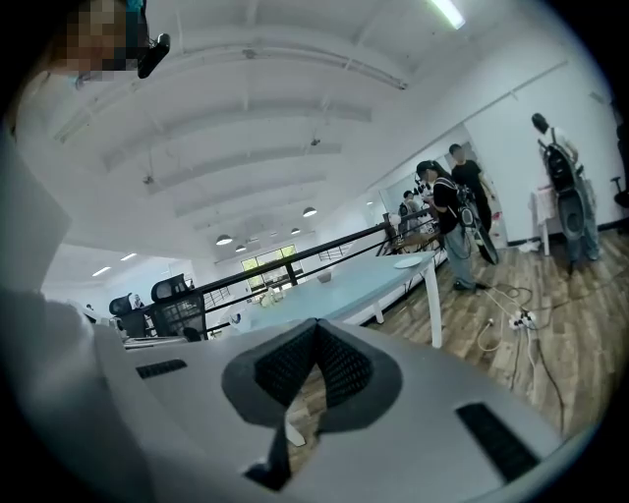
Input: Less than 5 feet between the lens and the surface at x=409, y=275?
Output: Yep
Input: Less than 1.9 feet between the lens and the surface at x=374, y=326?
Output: Nope
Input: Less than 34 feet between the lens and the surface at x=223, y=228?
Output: Yep
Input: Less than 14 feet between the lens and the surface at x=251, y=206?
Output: Nope
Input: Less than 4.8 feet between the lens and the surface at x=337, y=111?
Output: Nope
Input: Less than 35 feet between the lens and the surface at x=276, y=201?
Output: Yep
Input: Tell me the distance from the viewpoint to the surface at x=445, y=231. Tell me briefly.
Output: Somewhere near 4.0 feet.
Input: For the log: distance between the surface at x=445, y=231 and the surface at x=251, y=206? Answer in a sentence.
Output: That's roughly 18.5 feet.
